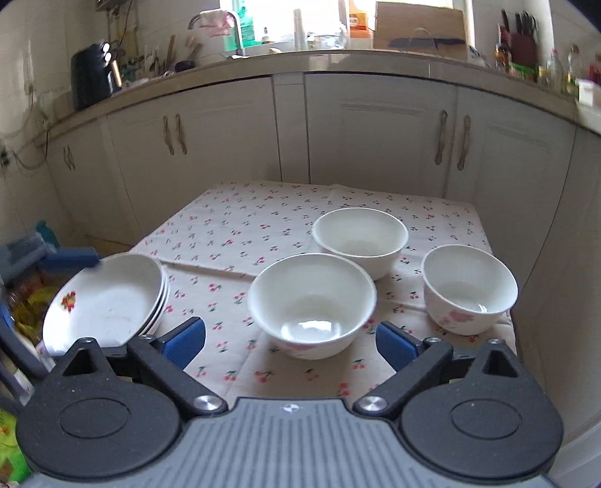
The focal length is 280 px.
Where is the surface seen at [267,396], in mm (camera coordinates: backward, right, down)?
(-217, -20, 118)

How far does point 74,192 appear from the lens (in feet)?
3.967

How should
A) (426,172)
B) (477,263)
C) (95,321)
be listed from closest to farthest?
1. (477,263)
2. (95,321)
3. (426,172)

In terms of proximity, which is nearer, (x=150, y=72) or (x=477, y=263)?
(x=477, y=263)

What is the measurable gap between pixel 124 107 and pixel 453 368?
3.761 ft

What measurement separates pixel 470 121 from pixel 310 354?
640mm

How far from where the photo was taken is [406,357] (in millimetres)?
94

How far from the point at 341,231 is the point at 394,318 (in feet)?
0.450

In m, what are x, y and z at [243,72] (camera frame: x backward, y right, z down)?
(-0.592, -0.120, -0.471)

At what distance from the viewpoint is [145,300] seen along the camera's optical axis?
307mm

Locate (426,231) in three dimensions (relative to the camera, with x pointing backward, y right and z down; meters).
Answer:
(-0.392, 0.207, -0.040)

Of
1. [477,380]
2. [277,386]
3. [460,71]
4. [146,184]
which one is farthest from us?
[146,184]

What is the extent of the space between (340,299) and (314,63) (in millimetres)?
548

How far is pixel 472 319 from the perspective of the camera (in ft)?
0.671

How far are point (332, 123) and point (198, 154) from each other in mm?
446

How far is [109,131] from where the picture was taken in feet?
2.893

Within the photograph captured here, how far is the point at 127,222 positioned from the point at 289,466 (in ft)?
4.609

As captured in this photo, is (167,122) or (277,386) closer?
(277,386)

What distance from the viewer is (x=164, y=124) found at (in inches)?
31.35

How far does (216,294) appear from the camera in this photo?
1.067ft

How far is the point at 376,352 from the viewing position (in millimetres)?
242

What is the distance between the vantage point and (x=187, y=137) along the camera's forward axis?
804 mm
